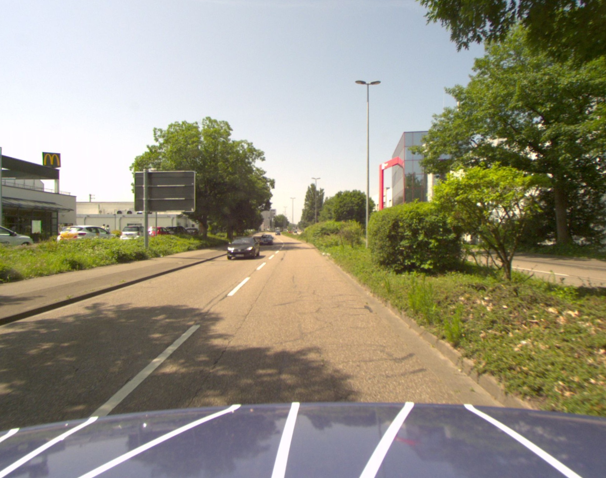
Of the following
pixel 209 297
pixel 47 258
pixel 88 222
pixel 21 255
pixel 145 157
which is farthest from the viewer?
pixel 88 222

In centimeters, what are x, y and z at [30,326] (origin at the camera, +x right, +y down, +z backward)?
(-523, 167, -633)

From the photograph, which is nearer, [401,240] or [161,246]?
[401,240]

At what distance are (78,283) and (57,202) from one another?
32776 millimetres

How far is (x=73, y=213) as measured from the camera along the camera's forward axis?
38587 mm

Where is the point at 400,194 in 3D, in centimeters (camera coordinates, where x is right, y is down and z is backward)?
(1697, -780, -5921)

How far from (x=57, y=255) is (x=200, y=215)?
18197mm

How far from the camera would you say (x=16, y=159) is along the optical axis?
3045cm

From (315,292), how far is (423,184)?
164ft

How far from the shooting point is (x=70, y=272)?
12.2 m

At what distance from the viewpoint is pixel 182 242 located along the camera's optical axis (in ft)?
86.2

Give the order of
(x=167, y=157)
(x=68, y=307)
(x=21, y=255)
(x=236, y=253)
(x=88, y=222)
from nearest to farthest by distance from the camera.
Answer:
(x=68, y=307) → (x=21, y=255) → (x=236, y=253) → (x=167, y=157) → (x=88, y=222)

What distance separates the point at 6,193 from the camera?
96.9 ft

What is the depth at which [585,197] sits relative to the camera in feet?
77.5

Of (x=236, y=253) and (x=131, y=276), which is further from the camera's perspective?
(x=236, y=253)

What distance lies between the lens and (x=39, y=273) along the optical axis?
10.8 metres

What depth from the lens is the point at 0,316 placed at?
654 cm

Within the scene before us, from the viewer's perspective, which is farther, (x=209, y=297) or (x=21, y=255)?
(x=21, y=255)

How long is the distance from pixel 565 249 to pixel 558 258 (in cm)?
123

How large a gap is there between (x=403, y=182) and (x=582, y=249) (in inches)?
1427

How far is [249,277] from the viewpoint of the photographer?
12.6 meters

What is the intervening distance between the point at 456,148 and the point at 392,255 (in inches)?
661

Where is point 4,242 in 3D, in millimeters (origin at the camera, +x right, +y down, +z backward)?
(-12556, 164, -13858)
